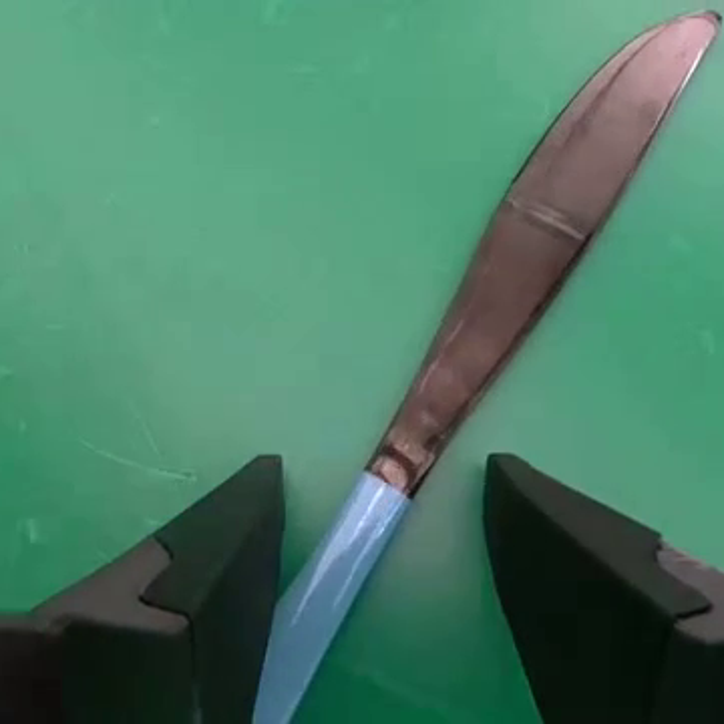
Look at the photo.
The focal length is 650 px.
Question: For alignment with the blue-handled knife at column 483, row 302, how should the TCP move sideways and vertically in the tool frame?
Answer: Right by 1.6 cm / up by 2.8 cm

